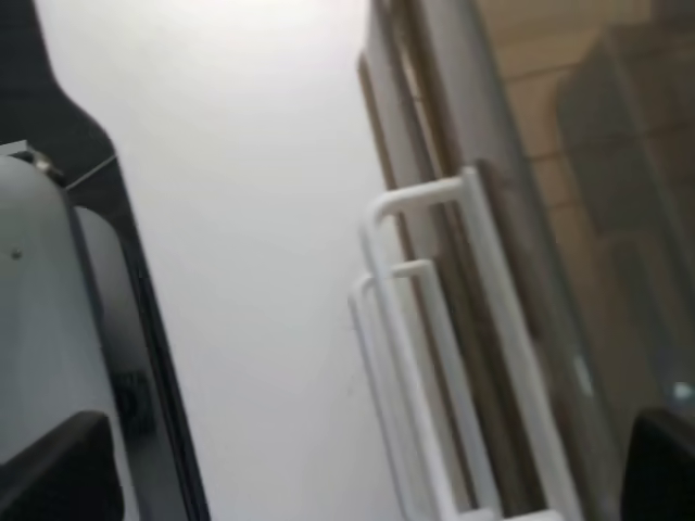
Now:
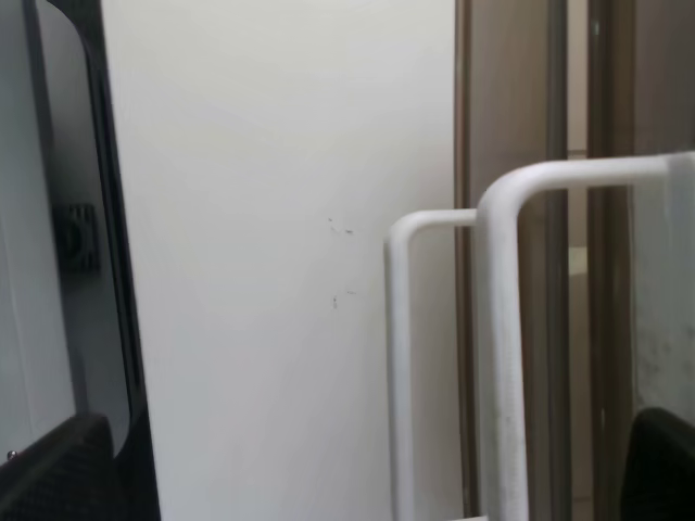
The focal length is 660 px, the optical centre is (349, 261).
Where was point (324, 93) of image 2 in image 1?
[298, 216]
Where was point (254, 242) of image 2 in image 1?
[263, 343]
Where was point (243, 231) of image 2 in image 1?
[253, 336]
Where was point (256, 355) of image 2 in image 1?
[281, 440]
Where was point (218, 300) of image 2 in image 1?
[242, 397]
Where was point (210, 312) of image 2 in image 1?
[236, 409]
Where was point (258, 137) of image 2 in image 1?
[253, 259]
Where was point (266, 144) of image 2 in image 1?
[260, 264]
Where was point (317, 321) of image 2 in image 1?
[328, 401]
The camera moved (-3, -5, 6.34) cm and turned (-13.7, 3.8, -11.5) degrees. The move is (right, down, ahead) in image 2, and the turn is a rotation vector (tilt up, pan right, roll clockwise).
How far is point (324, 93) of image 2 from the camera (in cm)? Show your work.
Match in image 1: (298, 216)
Lens distortion: small
Corrected for the turn = (298, 216) rotated by (13.7, -3.8, 11.5) degrees = (277, 37)
Disparity in y = 37 - 93 = -56 px
Pixels from centre = 37 - 261 = -224 px
Depth = (focal length * move down - pixels from centre * move ahead) / disparity = (660 * (-5) - (-224) * 6.34) / (-56) = (-3300 - (-1420.16)) / (-56) = -1879.84 / (-56) = 33.6 cm
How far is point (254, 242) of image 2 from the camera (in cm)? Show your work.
Match in image 1: (263, 343)
Lens distortion: small
Corrected for the turn = (263, 343) rotated by (13.7, -3.8, 11.5) degrees = (219, 162)
Disparity in y = 162 - 242 = -80 px
Pixels from centre = 162 - 261 = -99 px
Depth = (focal length * move down - pixels from centre * move ahead) / disparity = (660 * (-5) - (-99) * 6.34) / (-80) = (-3300 - (-627.66)) / (-80) = -2672.34 / (-80) = 33.4 cm
